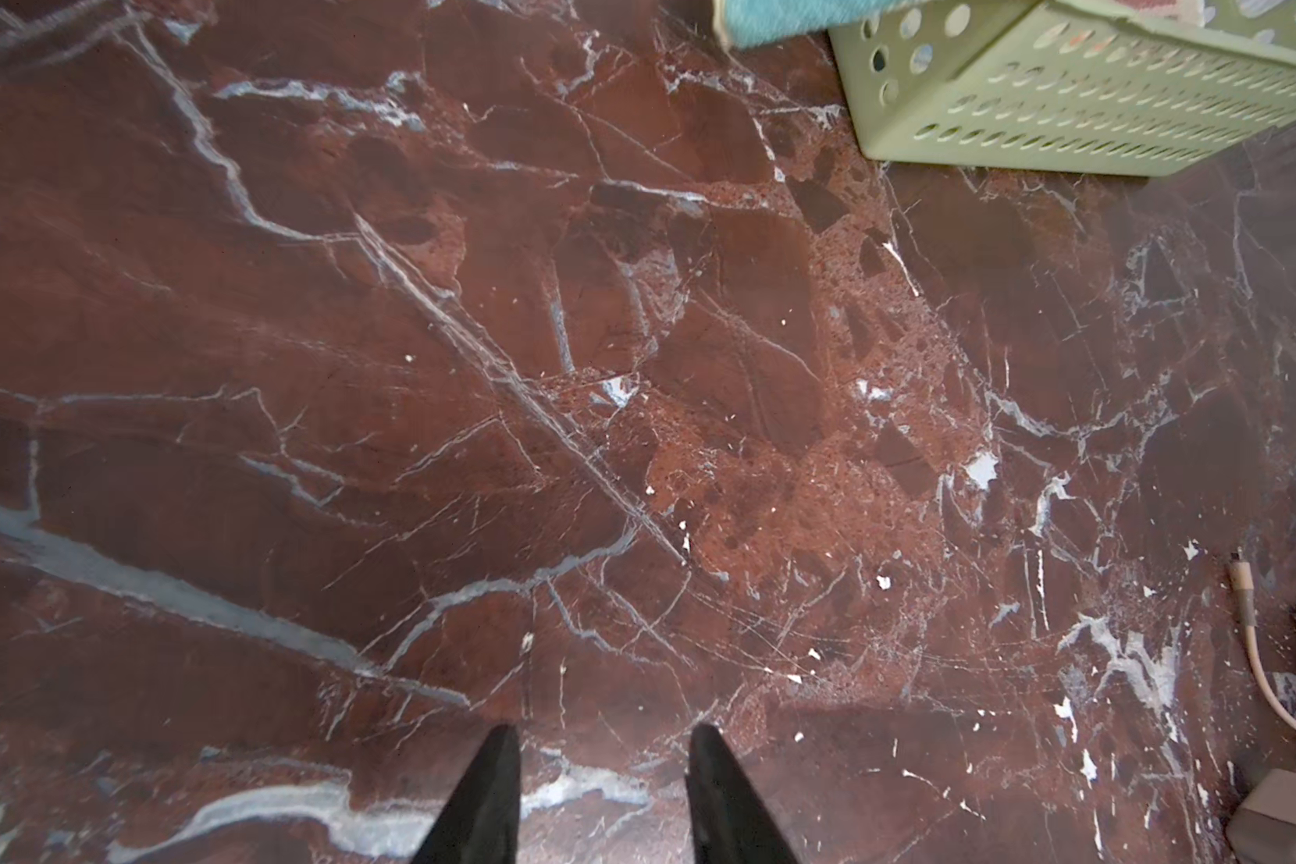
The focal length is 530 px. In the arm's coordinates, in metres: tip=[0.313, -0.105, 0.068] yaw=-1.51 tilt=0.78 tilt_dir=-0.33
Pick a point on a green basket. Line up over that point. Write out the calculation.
Green basket: at (1053, 80)
Going straight down, the gripper lands at: (526, 702)
Error right in the picture: about 0.190 m
Error up in the picture: about 0.209 m
Picture right, in the arm's axes = (cos(yaw), sin(yaw)) = (cos(-1.51), sin(-1.51)) = (0.061, -0.998)
Picture up, in the arm's axes = (-sin(yaw), cos(yaw)) = (0.998, 0.061)
Move = error right * picture right + error up * picture up = 0.190 * (0.061, -0.998) + 0.209 * (0.998, 0.061) = (0.220, -0.177) m
Goal = tip + move = (0.313, -0.105) + (0.220, -0.177) = (0.533, -0.282) m
Length of the move = sqrt(0.220^2 + (-0.177)^2) = 0.282 m
Lined up before the move (within 0.02 m)? 0.282 >= 0.02, so no
